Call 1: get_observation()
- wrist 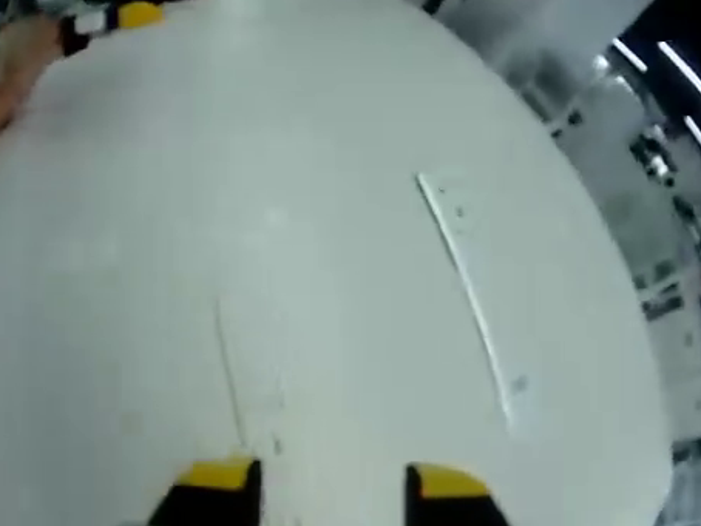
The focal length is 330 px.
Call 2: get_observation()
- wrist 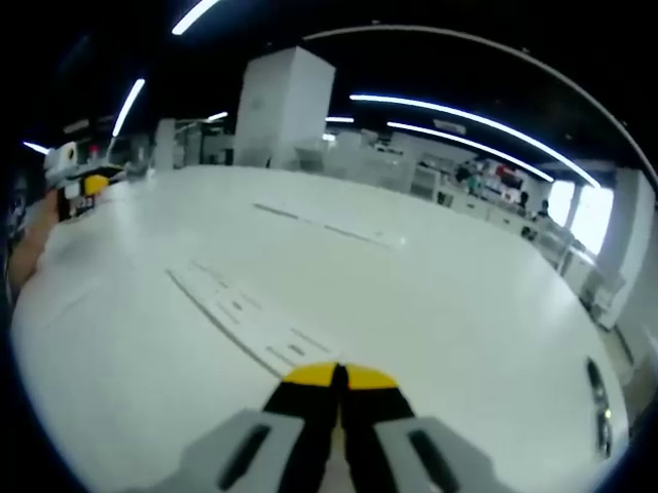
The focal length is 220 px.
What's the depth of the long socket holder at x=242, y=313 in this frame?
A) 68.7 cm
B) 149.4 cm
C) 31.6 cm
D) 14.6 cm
D
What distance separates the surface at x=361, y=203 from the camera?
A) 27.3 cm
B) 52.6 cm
B
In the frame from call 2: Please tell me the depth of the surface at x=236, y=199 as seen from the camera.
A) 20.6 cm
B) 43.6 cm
B
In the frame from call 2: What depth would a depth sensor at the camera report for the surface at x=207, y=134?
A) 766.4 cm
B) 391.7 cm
B
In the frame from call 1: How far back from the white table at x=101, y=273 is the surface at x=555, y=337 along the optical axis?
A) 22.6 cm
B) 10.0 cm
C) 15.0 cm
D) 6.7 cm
C
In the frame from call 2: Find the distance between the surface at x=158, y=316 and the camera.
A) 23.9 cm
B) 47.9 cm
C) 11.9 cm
C
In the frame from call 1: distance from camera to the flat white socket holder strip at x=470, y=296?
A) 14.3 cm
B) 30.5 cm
B
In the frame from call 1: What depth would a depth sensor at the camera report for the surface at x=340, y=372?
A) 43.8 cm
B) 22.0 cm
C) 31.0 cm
B
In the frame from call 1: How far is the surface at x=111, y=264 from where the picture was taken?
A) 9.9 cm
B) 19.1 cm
B
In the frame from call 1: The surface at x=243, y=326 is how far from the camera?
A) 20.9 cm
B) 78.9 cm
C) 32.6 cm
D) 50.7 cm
A
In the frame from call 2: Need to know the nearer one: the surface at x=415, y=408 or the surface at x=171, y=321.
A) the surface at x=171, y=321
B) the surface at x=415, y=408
B
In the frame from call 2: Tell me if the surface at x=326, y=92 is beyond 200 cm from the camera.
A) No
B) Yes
B
